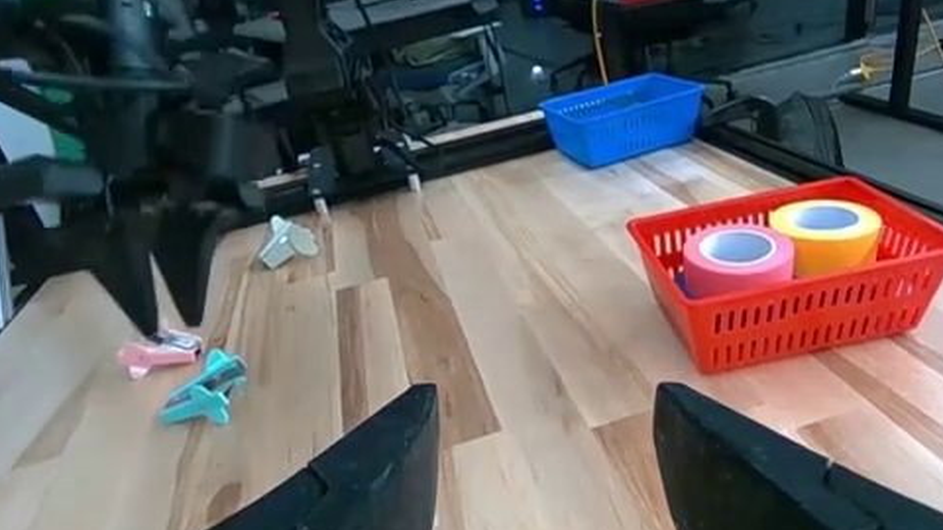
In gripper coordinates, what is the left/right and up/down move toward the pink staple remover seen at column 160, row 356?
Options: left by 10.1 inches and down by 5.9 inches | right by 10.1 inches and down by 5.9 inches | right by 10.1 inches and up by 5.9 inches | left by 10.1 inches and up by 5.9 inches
left by 10.1 inches and down by 5.9 inches
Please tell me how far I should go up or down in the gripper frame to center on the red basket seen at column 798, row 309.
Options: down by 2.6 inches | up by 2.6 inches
down by 2.6 inches
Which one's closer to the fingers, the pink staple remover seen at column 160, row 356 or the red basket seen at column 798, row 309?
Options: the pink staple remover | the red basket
the red basket
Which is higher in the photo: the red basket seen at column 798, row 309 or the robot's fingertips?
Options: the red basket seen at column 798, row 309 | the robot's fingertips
the red basket seen at column 798, row 309
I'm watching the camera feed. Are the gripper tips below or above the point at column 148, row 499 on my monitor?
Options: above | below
above
